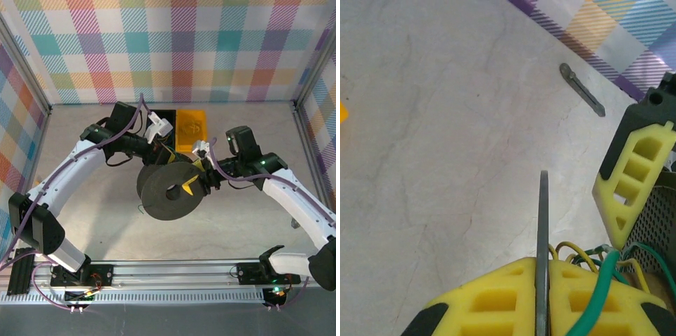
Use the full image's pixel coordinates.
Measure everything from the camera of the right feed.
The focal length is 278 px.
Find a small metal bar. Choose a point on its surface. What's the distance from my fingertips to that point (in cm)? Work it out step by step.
Where the fingertips would meet: pixel (544, 274), depth: about 9.3 cm
Small metal bar: pixel (582, 89), depth: about 56.8 cm
Ahead = object depth - fingertip depth = 56.8 - 9.3 = 47.5 cm
Right of the fingertips: about 8.3 cm
Down from the fingertips: about -20.0 cm
Total distance = sqrt(ahead^2 + right^2 + down^2) = sqrt(47.5^2 + 8.3^2 + (-20.0)^2) = 52.2 cm
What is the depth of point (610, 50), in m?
0.660
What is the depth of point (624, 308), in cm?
6.1
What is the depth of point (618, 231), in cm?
13.3
